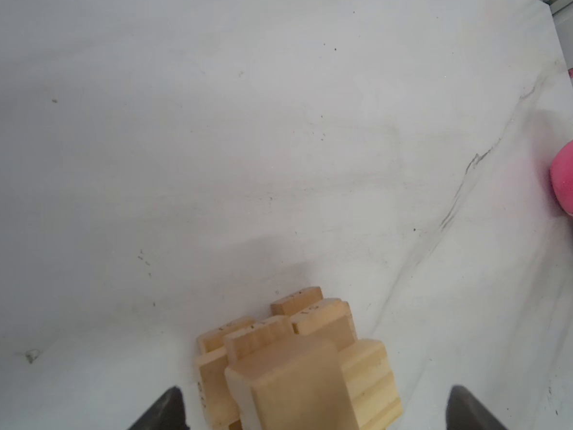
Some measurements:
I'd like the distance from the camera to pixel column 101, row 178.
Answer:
15.3cm
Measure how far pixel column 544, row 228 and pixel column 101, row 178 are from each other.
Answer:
39.5cm
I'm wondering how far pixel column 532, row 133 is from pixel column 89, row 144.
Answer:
42.2cm
